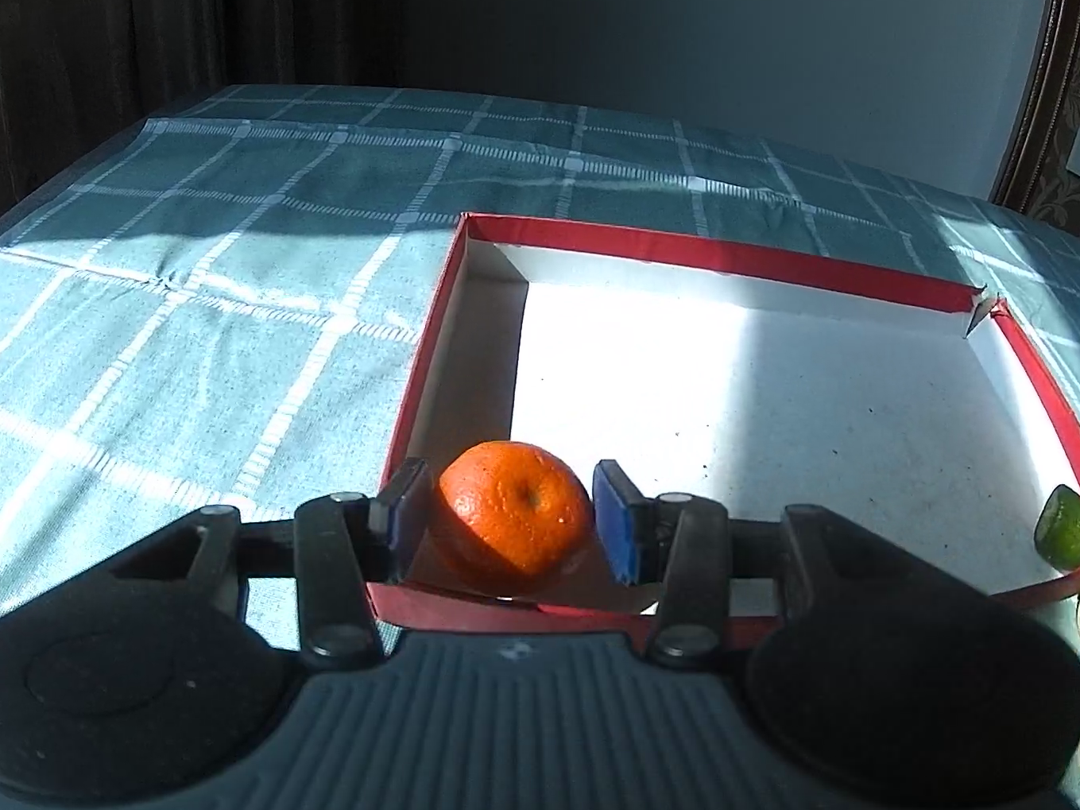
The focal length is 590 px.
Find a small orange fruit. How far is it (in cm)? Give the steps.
Position in the image: (511, 524)
Edge pixels: (451, 572), (562, 461)
Size in the image = √((562 - 451)² + (572 - 461)²) = 157 px
Physical size ≈ 4.0 cm
Distance from the camera = focal length × physical size / size in the image = 590 × 4.0 / 157 = 15.0 cm
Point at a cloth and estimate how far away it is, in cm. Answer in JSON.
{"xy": [202, 323], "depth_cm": 25.2}
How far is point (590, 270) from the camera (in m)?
0.29
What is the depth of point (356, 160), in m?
0.40
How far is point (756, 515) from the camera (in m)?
0.20
